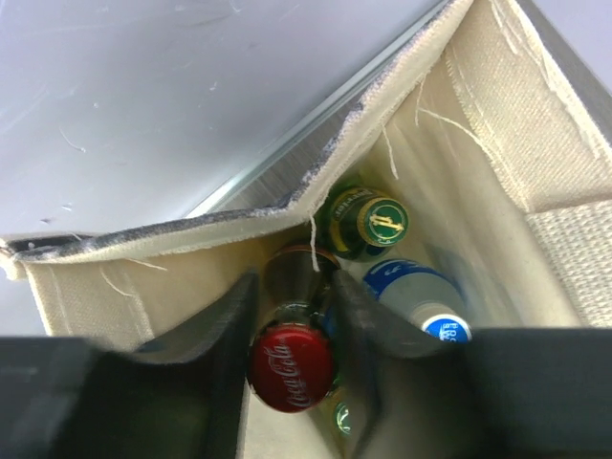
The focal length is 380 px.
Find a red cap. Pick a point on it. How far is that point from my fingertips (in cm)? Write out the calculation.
Where the fingertips would meet: at (298, 277), depth ≈ 14.9 cm
Red cap: at (292, 360), depth ≈ 10.9 cm
Ahead = object depth - fingertip depth = 10.9 - 14.9 = -4.0 cm
Right of the fingertips ≈ -0.1 cm
Down from the fingertips ≈ 1.9 cm
Distance = √(ahead² + right² + down²) = √((-4.0)² + (-0.1)² + 1.9²) = 4.4 cm
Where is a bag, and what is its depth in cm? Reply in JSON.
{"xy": [472, 128], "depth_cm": 11.3}
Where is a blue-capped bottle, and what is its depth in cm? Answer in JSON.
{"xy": [408, 287], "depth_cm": 22.3}
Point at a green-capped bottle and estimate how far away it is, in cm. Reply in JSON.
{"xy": [366, 222], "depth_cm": 20.9}
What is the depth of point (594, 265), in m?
0.099
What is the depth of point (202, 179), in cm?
33.6
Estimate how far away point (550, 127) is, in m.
0.094
